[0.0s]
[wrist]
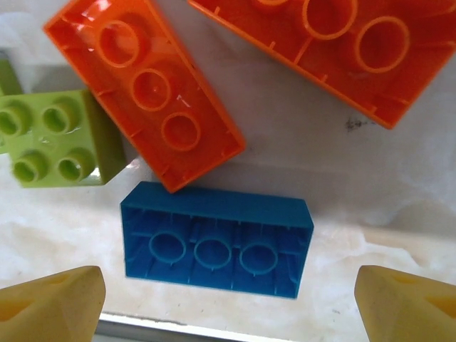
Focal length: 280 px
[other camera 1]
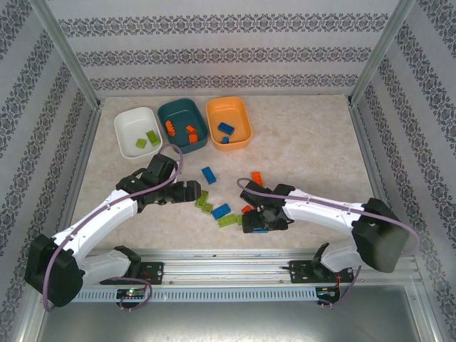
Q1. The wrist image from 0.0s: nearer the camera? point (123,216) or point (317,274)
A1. point (123,216)

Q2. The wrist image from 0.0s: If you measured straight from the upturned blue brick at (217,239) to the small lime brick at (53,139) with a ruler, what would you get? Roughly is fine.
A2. 6 centimetres

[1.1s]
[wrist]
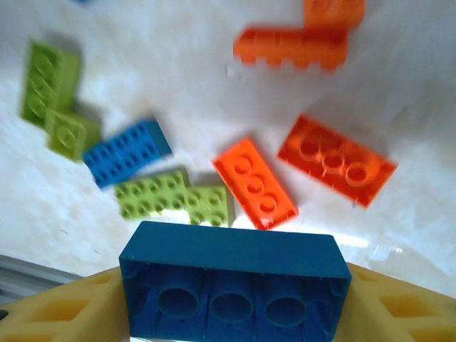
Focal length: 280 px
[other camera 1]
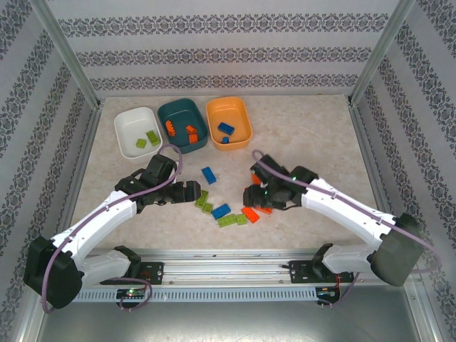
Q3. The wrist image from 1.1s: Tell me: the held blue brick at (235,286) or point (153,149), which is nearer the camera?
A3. the held blue brick at (235,286)

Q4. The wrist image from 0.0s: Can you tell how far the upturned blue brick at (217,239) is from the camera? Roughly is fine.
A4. 9 centimetres

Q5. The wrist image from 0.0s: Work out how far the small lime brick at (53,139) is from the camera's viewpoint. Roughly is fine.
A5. 9 centimetres

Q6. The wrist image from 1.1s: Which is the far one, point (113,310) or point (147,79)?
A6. point (147,79)

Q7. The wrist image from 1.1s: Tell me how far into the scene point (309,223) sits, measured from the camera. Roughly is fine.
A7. 20 centimetres

